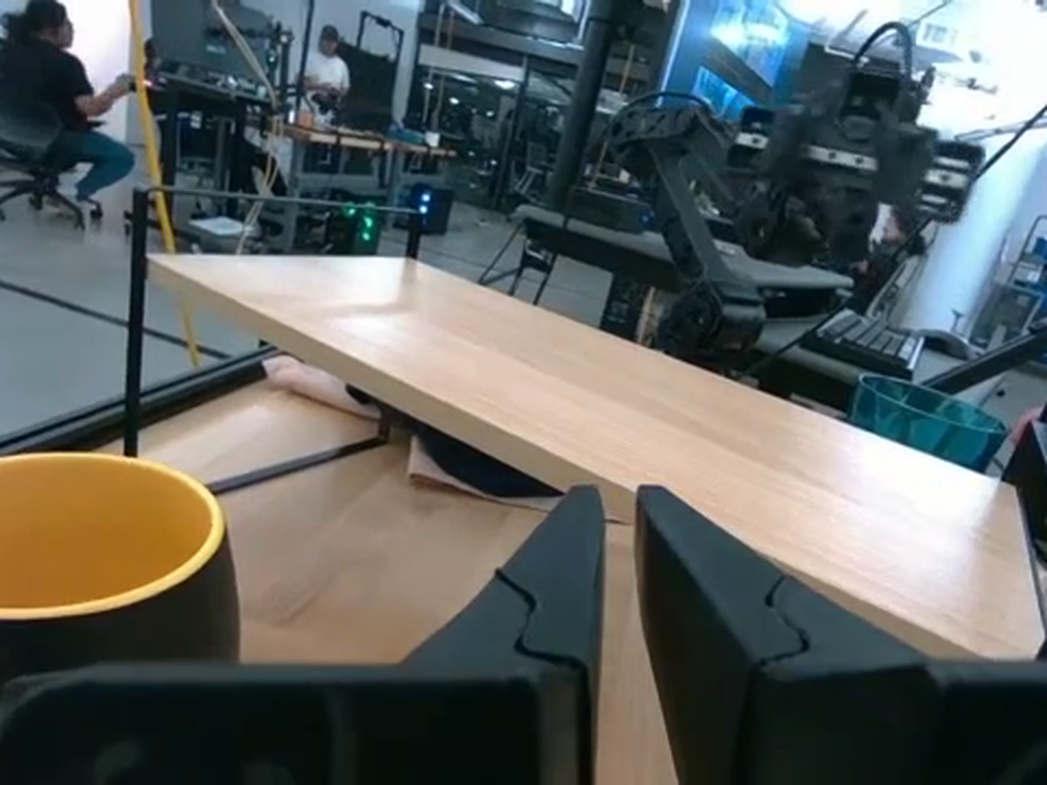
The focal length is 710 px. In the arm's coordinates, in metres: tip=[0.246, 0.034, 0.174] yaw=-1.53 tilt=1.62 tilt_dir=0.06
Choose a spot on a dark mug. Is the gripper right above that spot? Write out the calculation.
Dark mug: pixel (42, 563)
Where the gripper would land: (540, 777)
Error right in the picture ≈ -0.157 m
Error up in the picture ≈ 0.103 m
Picture right, in the arm's axes = (cos(yaw), sin(yaw)) = (cos(-1.53), sin(-1.53)) = (0.041, -0.999)
Picture up, in the arm's axes = (-sin(yaw), cos(yaw)) = (0.999, 0.041)
Move = error right * picture right + error up * picture up = -0.157 * (0.041, -0.999) + 0.103 * (0.999, 0.041) = (0.096, 0.161) m
Target = tip + move = (0.246, 0.034) + (0.096, 0.161) = (0.342, 0.195) m
Length of the move = sqrt(0.096^2 + 0.161^2) = 0.187 m
Lined up (within 0.02 m)? 0.187 >= 0.02, so no
